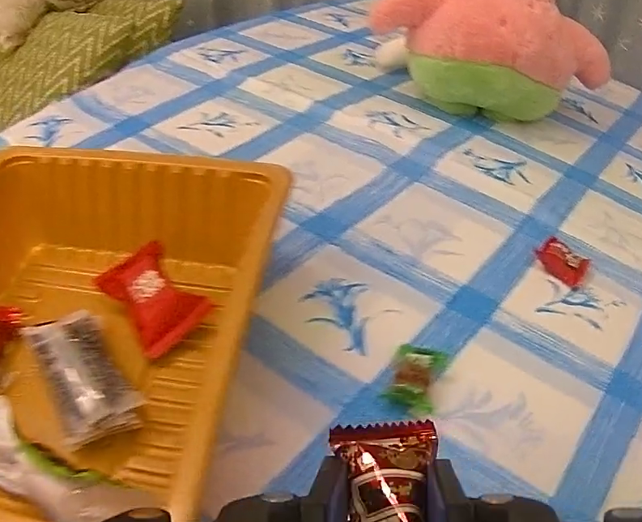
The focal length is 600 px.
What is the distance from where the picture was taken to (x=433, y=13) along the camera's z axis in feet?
1.71

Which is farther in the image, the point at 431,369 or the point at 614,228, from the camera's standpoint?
the point at 614,228

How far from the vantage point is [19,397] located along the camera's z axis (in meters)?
0.30

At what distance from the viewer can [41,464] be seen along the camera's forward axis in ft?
0.80

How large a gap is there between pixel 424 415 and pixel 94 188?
0.25 m

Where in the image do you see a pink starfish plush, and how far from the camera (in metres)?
[500, 27], 0.497 metres

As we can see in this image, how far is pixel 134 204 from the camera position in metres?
0.38

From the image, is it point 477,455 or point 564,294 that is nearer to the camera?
point 477,455

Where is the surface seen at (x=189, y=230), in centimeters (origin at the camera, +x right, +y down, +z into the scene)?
(-8.5, -2.0, 38.4)

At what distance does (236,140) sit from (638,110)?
0.50 metres

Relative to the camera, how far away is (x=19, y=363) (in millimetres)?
320

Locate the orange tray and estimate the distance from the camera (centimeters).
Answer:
(237, 314), 27.1 centimeters

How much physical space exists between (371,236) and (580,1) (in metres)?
0.64

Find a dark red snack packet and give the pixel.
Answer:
(387, 472)

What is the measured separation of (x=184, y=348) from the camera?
13.30 inches

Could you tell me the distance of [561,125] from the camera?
23.44 inches

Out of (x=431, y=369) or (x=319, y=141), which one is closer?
(x=431, y=369)

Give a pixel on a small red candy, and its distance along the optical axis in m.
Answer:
(563, 262), 0.398 m

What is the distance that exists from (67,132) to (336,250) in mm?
300

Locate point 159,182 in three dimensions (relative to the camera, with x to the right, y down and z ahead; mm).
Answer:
(-103, -51, 374)

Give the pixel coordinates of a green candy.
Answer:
(413, 375)

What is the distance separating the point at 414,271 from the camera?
40.1 cm
